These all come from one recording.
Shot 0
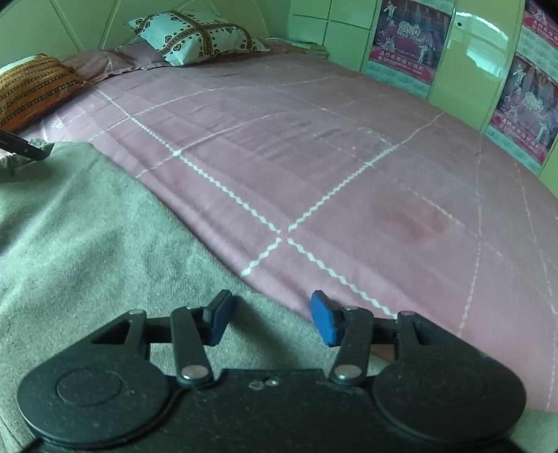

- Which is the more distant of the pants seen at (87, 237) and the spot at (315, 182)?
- It's the spot at (315, 182).
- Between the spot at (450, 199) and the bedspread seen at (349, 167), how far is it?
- Estimated: 6.2 inches.
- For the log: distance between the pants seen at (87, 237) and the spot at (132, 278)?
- My estimate is 2.5 inches.
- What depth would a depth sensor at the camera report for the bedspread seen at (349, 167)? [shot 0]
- 11.9 inches from the camera.
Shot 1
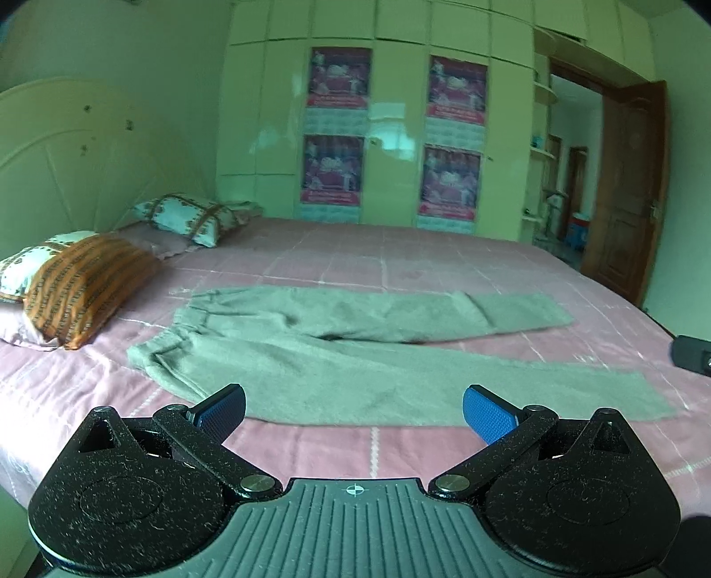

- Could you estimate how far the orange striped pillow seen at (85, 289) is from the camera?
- It's about 19.3 inches away.
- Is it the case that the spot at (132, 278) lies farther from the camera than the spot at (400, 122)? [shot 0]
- No
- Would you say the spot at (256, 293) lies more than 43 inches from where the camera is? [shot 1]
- No
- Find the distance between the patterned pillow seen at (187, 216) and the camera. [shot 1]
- I'd say 39.7 inches.
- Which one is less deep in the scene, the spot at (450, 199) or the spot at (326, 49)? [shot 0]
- It's the spot at (450, 199).
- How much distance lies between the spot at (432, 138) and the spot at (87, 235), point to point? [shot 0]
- Somewhere around 24.0 inches.
